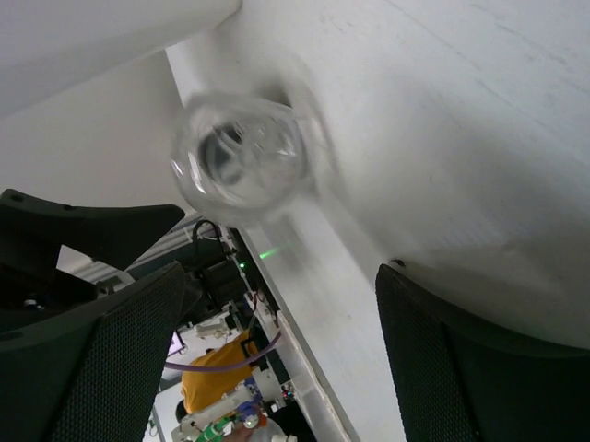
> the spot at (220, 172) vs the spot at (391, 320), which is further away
The spot at (220, 172), by depth.
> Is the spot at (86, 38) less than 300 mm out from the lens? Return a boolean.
True
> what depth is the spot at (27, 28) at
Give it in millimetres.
It's roughly 128 mm from the lens.
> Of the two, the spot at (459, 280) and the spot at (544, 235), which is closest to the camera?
The nearer one is the spot at (544, 235).
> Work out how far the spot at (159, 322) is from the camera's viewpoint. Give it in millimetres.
Estimated at 120 mm.
